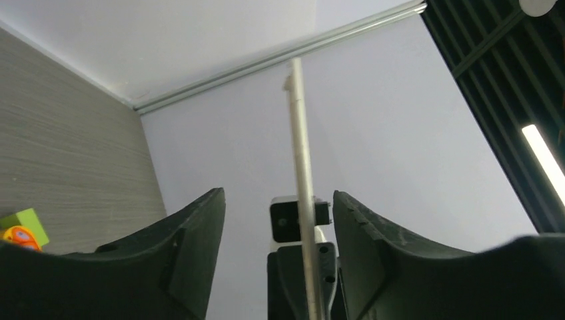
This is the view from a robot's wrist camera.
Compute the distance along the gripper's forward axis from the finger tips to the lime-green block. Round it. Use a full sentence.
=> Measured along the approach axis, the fingertips are short of the lime-green block by 9 cm.
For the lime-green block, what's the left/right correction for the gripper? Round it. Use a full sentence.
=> The TCP must translate sideways to align with the lime-green block, by 32 cm left.
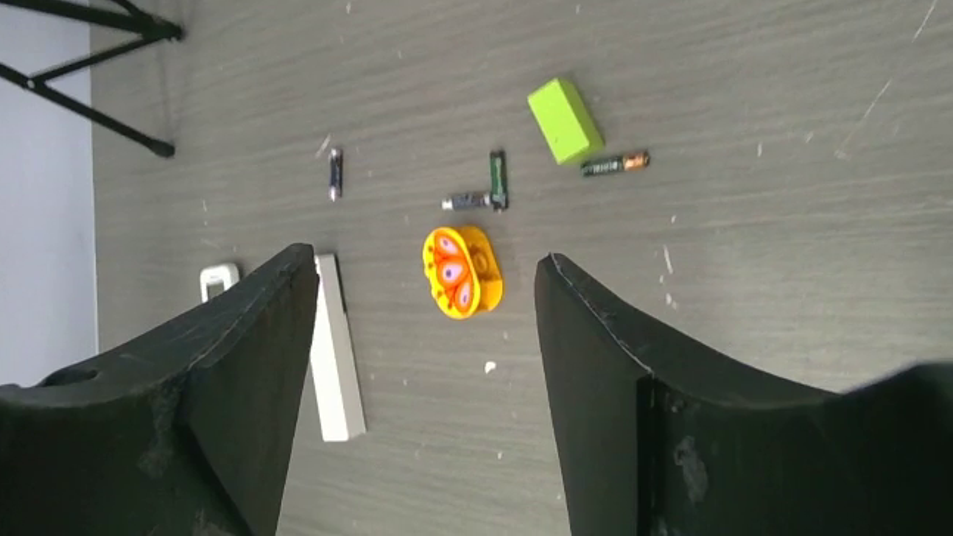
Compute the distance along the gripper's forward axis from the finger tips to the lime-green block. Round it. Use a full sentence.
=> Measured along the approach axis, the fingertips are short of the lime-green block by 22 cm.
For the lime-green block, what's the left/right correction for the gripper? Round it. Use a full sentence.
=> The TCP must translate sideways to align with the lime-green block, by 8 cm right.
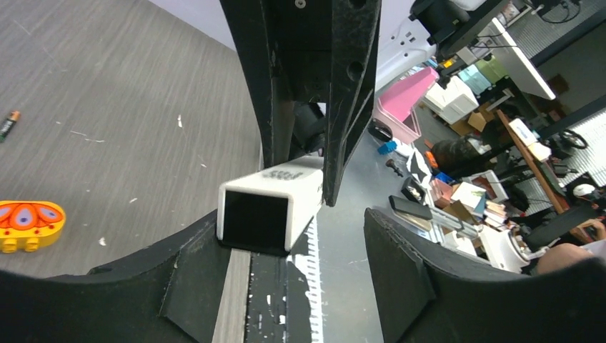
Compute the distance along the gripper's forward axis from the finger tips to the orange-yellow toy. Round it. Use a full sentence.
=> Measured along the approach axis, the fingertips are short of the orange-yellow toy by 8 cm.
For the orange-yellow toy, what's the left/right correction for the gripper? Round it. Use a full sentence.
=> The TCP must translate sideways to align with the orange-yellow toy, by 26 cm left.
